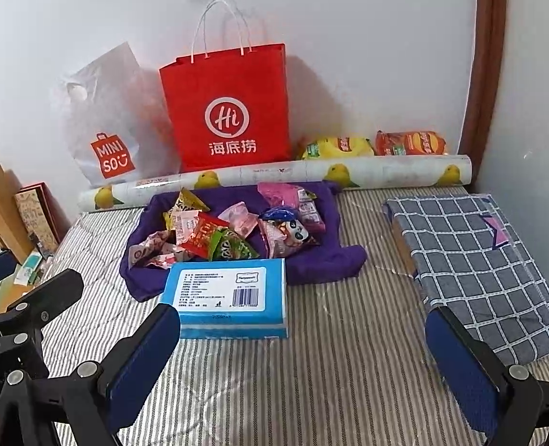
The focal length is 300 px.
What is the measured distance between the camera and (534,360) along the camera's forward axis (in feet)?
0.771

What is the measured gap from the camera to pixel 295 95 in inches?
24.07

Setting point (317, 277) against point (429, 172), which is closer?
point (317, 277)

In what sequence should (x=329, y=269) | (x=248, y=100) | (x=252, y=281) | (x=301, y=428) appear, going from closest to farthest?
(x=301, y=428)
(x=252, y=281)
(x=329, y=269)
(x=248, y=100)

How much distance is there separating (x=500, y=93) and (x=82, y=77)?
87.7cm

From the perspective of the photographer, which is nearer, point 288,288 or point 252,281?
point 252,281

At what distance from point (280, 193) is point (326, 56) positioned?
0.327 meters

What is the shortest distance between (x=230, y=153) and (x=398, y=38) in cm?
44.3

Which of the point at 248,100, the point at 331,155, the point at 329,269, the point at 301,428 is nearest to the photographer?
the point at 301,428

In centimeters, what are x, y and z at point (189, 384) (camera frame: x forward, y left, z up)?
(31.0, 10.7, -19.4)

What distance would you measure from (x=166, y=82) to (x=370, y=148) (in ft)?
1.463

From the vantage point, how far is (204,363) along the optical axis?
331mm

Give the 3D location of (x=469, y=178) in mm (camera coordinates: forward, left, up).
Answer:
(528, -414, 96)

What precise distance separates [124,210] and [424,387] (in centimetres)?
64.2

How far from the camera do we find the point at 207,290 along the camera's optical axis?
1.136ft

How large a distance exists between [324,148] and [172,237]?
0.354 m

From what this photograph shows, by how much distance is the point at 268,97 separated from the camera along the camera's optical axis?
0.497 meters

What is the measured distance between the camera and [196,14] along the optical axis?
48.8 cm

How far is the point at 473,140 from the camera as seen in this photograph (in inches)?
23.97

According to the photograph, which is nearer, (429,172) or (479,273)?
(479,273)

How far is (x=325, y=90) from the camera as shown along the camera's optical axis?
0.602 metres

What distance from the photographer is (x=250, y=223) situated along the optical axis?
0.494m

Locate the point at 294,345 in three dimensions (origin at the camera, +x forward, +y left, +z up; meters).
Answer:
(0.343, -0.023, -0.151)
